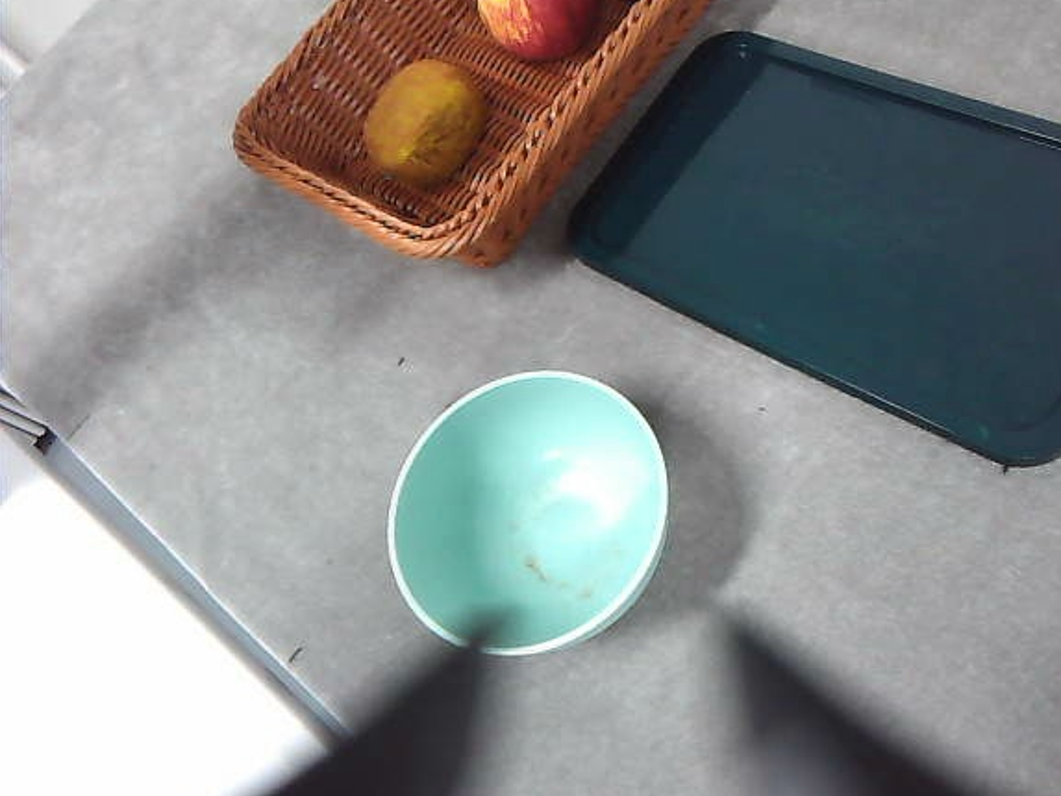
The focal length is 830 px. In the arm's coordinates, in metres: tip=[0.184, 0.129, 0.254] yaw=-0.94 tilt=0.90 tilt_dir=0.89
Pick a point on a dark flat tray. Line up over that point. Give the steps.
Dark flat tray: pixel (887, 237)
Going straight down, the gripper lands at: (792, 782)
Offset right in the image ≈ 0.070 m
Offset up in the image ≈ 0.236 m
Image right, in the arm's axes = (cos(yaw), sin(yaw)) = (cos(-0.94), sin(-0.94)) = (0.590, -0.808)
Image up, in the arm's axes = (-sin(yaw), cos(yaw)) = (0.808, 0.590)
Move = offset right × image right + offset up × image up = 0.070 × (0.590, -0.808) + 0.236 × (0.808, 0.590) = (0.232, 0.083) m
New position = tip + move = (0.184, 0.129) + (0.232, 0.083) = (0.416, 0.212) m
Distance to move = √(0.232² + 0.083²) = 0.246 m
Lined up before the move (within 0.02 m)? 0.246 ≥ 0.02, so no
